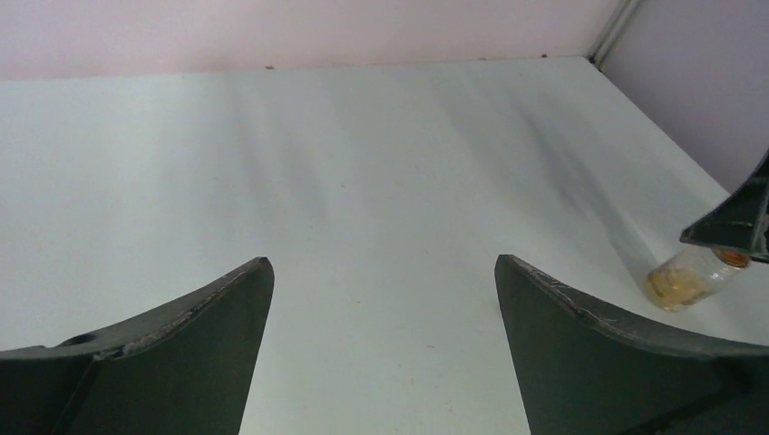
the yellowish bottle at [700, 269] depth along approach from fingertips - 5.1 in
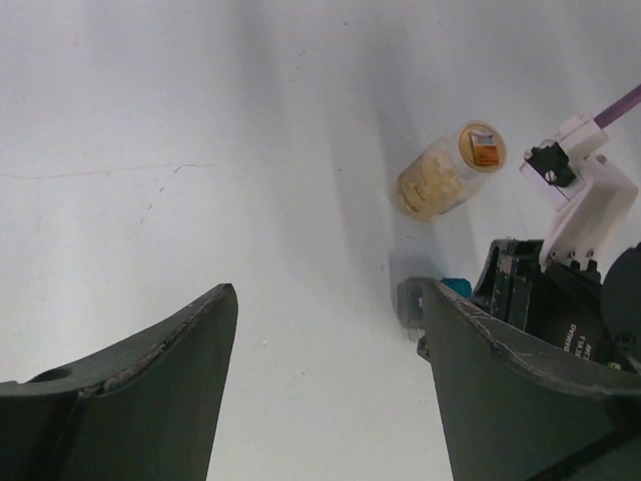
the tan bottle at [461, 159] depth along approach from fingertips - 5.6 in
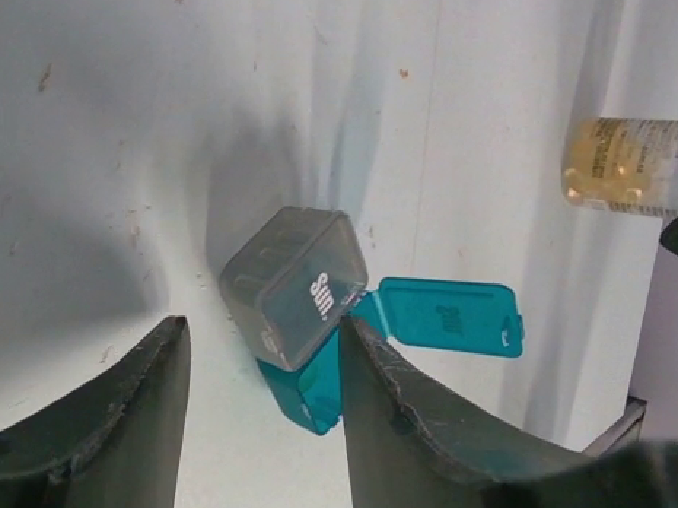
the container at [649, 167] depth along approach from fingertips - 6.1 in
